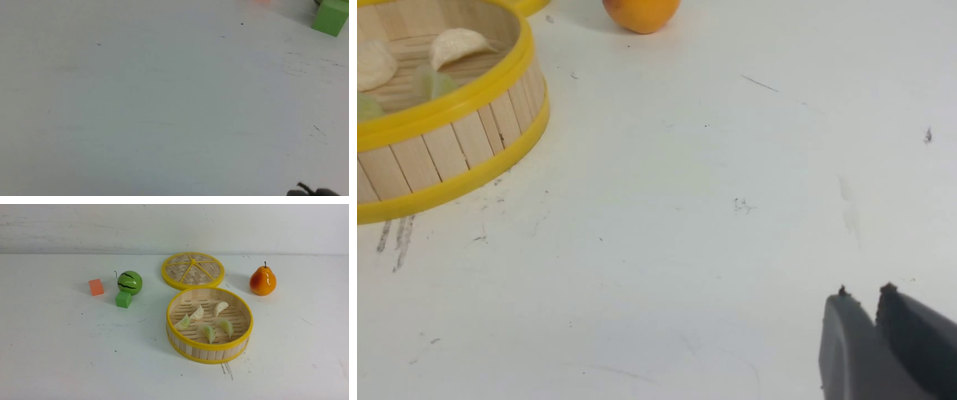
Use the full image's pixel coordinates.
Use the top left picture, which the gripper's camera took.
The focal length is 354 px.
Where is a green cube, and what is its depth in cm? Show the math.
Location: (331, 16)
Opposite edges: (316, 11), (345, 21)
Size in the image = sqrt((345 - 316)**2 + (21 - 11)**2) = 31 px
True size ~ 3.9 cm
Distance = focal length * true size / size in the image = 354 * 3.9 / 31 = 44.5 cm
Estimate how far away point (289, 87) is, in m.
0.365
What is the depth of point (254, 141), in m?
0.294
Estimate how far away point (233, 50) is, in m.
0.396
